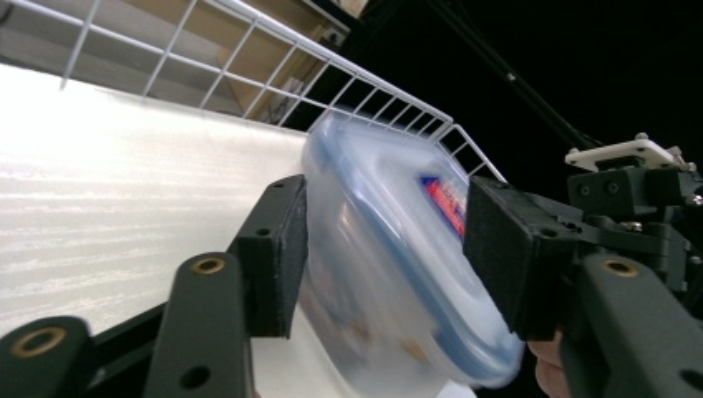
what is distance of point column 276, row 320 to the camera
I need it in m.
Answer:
0.078 m
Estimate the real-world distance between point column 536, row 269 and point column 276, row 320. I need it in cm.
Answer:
5.5 cm
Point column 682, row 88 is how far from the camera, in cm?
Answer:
89.6 cm
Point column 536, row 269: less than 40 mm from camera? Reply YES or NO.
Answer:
NO
